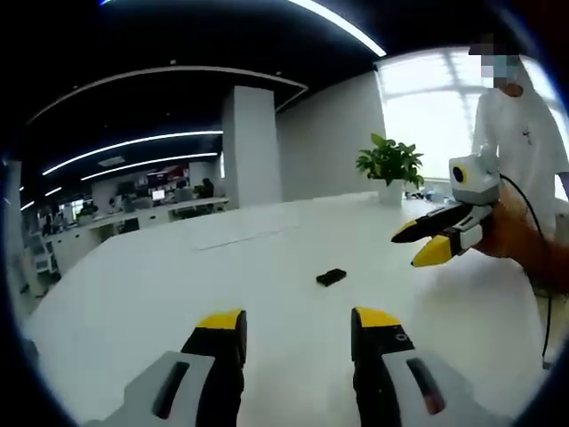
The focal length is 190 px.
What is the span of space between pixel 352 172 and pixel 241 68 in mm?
2255

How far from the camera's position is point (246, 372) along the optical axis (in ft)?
0.35

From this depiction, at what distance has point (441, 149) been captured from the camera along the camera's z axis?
156.8 cm

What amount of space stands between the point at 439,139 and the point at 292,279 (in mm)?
2411

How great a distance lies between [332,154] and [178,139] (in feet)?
13.05

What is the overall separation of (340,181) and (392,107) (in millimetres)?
1395

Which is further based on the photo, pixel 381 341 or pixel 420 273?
pixel 420 273

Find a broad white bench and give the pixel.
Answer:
[133, 302]

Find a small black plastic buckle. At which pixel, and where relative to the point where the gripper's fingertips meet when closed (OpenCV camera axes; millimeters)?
(331, 277), offset (52, 18, 109)

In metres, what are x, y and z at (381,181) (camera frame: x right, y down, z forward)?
(0.435, -0.212, 0.836)

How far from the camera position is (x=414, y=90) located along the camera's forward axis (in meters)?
1.57

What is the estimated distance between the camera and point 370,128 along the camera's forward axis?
217.0 centimetres

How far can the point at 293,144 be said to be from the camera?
11.252ft

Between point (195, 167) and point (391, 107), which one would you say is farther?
point (195, 167)

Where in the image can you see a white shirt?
(524,133)

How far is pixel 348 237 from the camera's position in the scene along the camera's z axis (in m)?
0.40

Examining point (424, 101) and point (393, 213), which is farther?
point (424, 101)

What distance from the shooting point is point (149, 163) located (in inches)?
151.45

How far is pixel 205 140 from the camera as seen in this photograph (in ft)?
14.29

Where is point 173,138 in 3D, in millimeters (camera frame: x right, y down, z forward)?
(-3040, -2193, 3748)

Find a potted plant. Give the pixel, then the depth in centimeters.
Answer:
(389, 166), 78.3 centimeters
